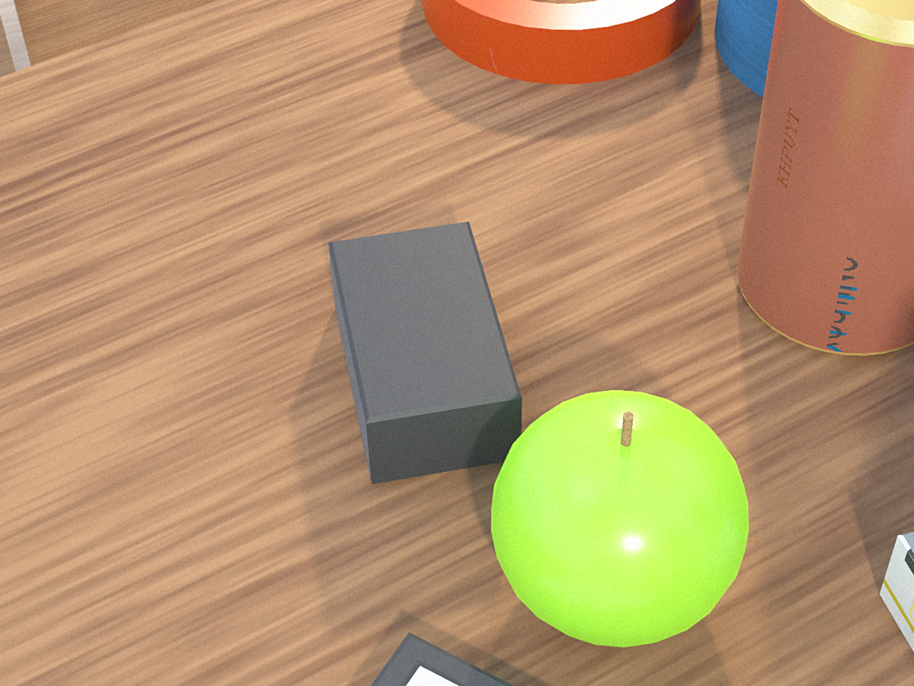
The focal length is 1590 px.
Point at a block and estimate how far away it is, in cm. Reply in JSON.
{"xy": [424, 352], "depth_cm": 44.8}
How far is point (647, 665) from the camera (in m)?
0.41
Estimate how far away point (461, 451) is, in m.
0.45
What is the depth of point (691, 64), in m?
0.58
